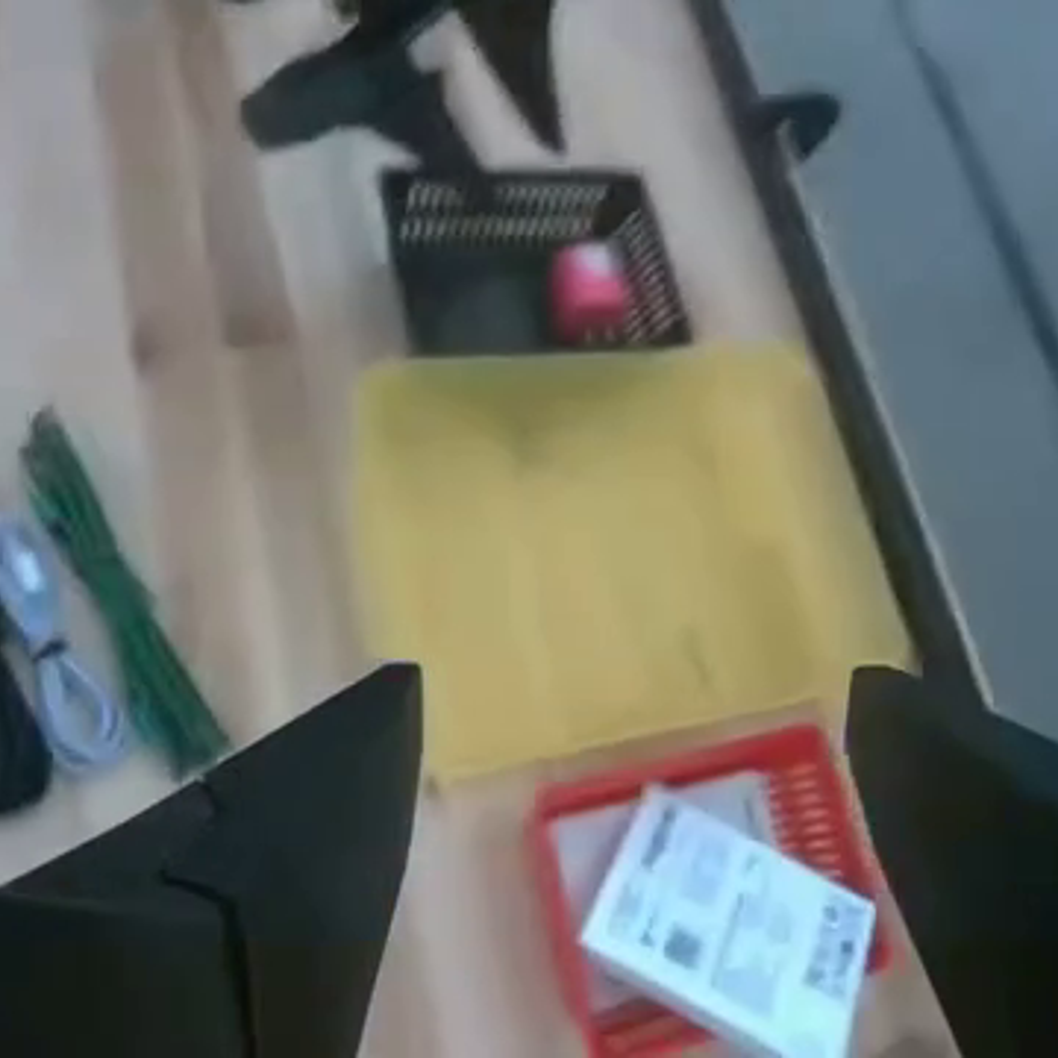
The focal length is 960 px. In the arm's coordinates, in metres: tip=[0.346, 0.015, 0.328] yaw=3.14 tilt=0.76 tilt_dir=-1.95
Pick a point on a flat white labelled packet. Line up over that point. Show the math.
Flat white labelled packet: at (727, 918)
Where the gripper would land: (308, 822)
Offset right in the picture ≈ 0.172 m
Offset up in the picture ≈ -0.038 m
Picture right, in the arm's axes = (cos(yaw), sin(yaw)) = (cos(3.14), sin(3.14)) = (-1.000, 0.002)
Picture up, in the arm's axes = (-sin(yaw), cos(yaw)) = (-0.002, -1.000)
Move = offset right × picture right + offset up × picture up = 0.172 × (-1.000, 0.002) + (-0.038) × (-0.002, -1.000) = (-0.172, 0.038) m
New position = tip + move = (0.346, 0.015) + (-0.172, 0.038) = (0.174, 0.053) m
Distance to move = √((-0.172)² + 0.038²) = 0.176 m
Lined up before the move (within 0.02 m)? 0.176 ≥ 0.02, so no
